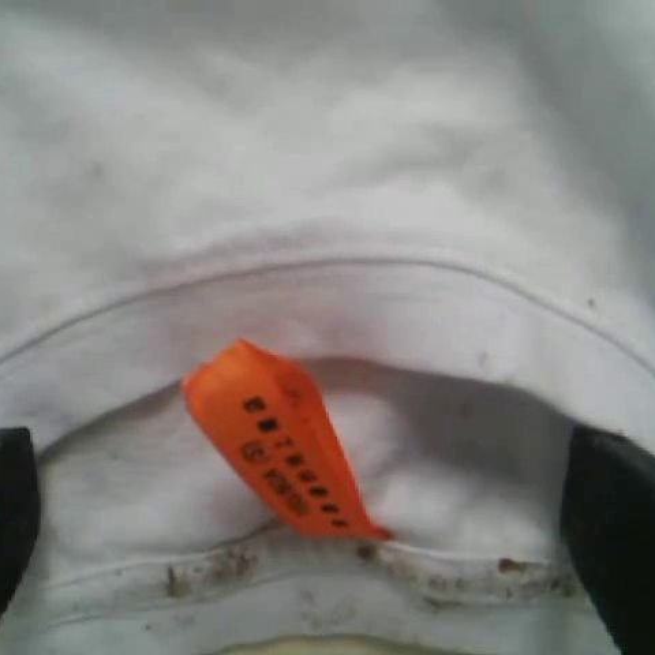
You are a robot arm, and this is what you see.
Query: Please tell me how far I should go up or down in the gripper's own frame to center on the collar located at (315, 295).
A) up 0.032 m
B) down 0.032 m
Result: A)
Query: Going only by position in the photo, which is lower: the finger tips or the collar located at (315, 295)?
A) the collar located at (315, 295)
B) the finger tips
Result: B)
